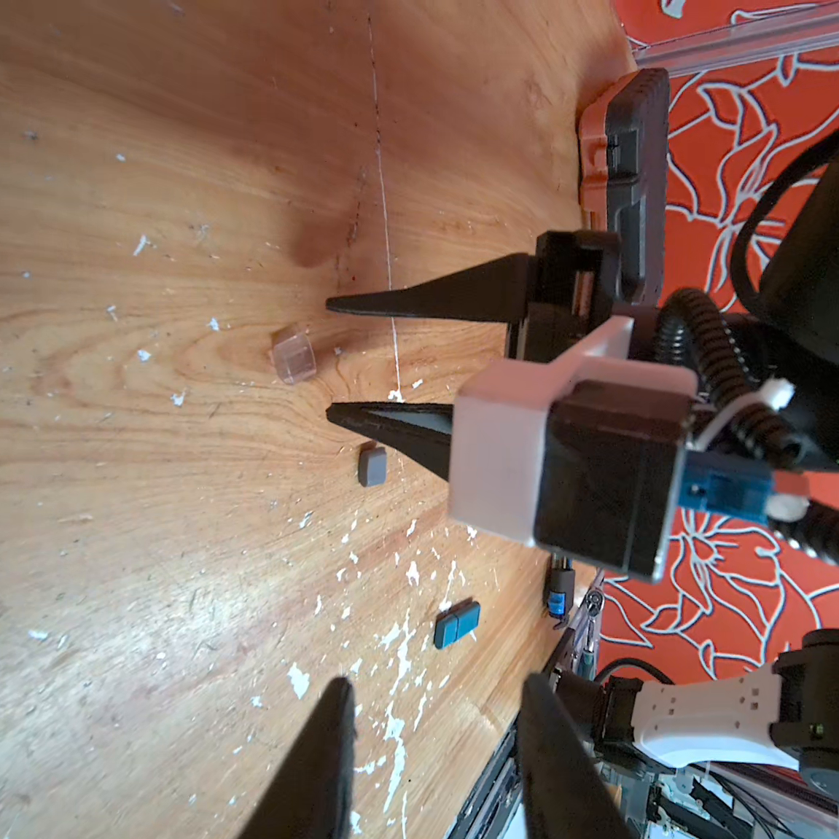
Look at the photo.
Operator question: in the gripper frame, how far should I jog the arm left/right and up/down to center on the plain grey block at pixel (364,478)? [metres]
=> It's 0.037 m to the left and 0.047 m down in the gripper's frame.
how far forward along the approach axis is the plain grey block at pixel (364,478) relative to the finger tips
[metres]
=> Close to 0.147 m.
